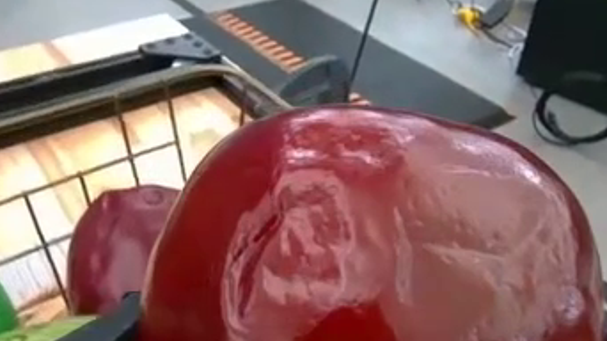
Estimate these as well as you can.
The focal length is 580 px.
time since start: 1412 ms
### Based on this photo, what's the distance between the point at column 315, row 254 and the dark red round fruit located at column 371, row 311? (in cm) A rough figure will do. Write numbers in words.
One centimetre

### The dark red round fruit located at column 371, row 311 — depth? (in cm) A rough figure will do. Write numbers in words.
Seven centimetres

### Does the point at column 446, row 64 lie beyond 200 centimetres of the camera?
Yes

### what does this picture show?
a close-up of a glossy red round object by a wire basket, with a grey floor in the background.

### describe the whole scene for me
a big, shiny red round object fills much of the view, with a smaller dark red one beside it near a wire basket. the basket sits on a light wood-look surface, and there's a bit of green at the lower left. behind it is a grey floor with a dark mat, some cables and a black object.

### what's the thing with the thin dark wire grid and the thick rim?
it looks like a wire basket.

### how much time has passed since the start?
it's been 1412 ms since the start.

